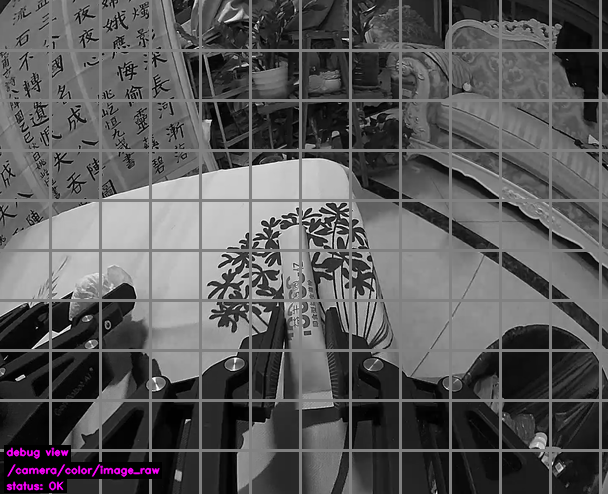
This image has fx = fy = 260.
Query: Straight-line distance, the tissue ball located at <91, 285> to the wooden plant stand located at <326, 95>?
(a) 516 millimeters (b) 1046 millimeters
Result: (b)
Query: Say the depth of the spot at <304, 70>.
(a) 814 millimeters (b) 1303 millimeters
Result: (a)
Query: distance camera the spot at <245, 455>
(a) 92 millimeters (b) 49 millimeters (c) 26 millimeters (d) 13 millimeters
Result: (a)
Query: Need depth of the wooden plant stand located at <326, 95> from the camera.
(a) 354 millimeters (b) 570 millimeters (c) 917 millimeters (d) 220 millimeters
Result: (c)
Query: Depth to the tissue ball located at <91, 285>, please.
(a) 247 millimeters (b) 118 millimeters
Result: (b)
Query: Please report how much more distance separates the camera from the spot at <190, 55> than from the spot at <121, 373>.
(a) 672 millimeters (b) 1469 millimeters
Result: (a)
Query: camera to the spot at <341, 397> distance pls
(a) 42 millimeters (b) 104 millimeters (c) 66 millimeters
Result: (c)
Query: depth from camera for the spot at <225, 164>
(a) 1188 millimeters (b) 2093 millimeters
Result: (a)
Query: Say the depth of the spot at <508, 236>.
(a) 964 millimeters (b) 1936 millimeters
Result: (a)
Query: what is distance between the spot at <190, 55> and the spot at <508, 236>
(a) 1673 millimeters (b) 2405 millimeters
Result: (a)
